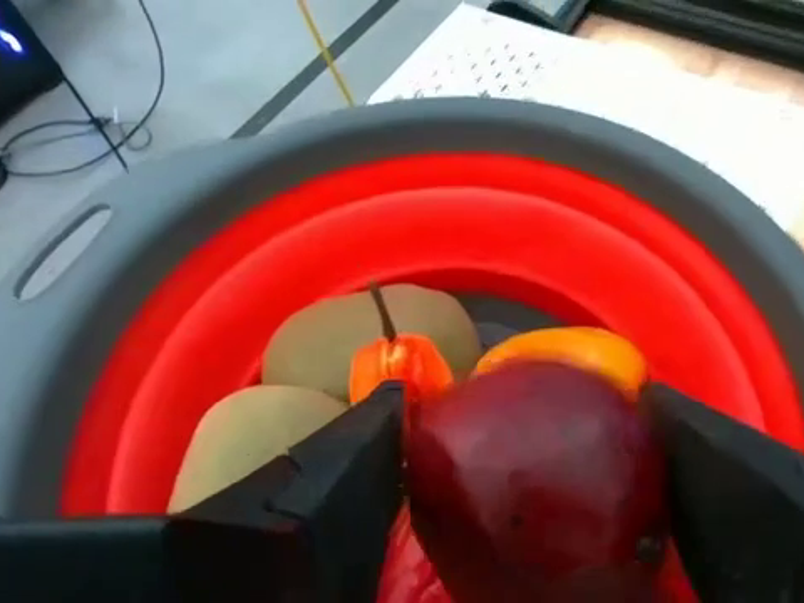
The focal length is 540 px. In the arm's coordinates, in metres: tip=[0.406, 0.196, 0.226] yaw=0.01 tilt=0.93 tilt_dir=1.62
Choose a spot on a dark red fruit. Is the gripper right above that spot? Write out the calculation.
Dark red fruit: pixel (540, 461)
Where the gripper would land: (518, 401)
Offset right in the picture ≈ 0.002 m
Offset up in the picture ≈ -0.020 m
Picture right, in the arm's axes = (cos(yaw), sin(yaw)) = (cos(0.01), sin(0.01)) = (1.000, 0.010)
Picture up, in the arm's axes = (-sin(yaw), cos(yaw)) = (-0.010, 1.000)
Move = offset right * picture right + offset up * picture up = 0.002 * (1.000, 0.010) + (-0.020) * (-0.010, 1.000) = (0.002, -0.020) m
Goal = tip + move = (0.406, 0.196) + (0.002, -0.020) = (0.408, 0.176) m
Distance to move = sqrt(0.002^2 + (-0.020)^2) = 0.02010 m
Lined up (within 0.02 m)? 0.02010 >= 0.02, so no
